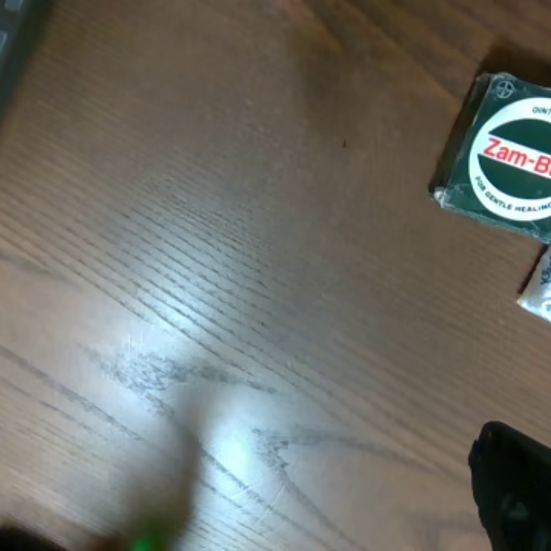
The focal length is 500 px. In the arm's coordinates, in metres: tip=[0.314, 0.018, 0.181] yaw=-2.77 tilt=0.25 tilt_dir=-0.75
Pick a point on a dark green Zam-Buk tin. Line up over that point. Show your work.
Dark green Zam-Buk tin: pixel (534, 143)
Going straight down, the gripper lands at: (262, 257)
Error right in the picture ≈ 0.124 m
Error up in the picture ≈ 0.063 m
Picture right, in the arm's axes = (cos(yaw), sin(yaw)) = (cos(-2.77), sin(-2.77)) = (-0.932, -0.363)
Picture up, in the arm's axes = (-sin(yaw), cos(yaw)) = (0.363, -0.932)
Move = error right * picture right + error up * picture up = 0.124 * (-0.932, -0.363) + 0.063 * (0.363, -0.932) = (-0.093, -0.104) m
Target = tip + move = (0.314, 0.018) + (-0.093, -0.104) = (0.221, -0.086) m
Distance to move = sqrt((-0.093)^2 + (-0.104)^2) = 0.140 m
Lined up before moving (within 0.02 m)? 0.140 >= 0.02, so no
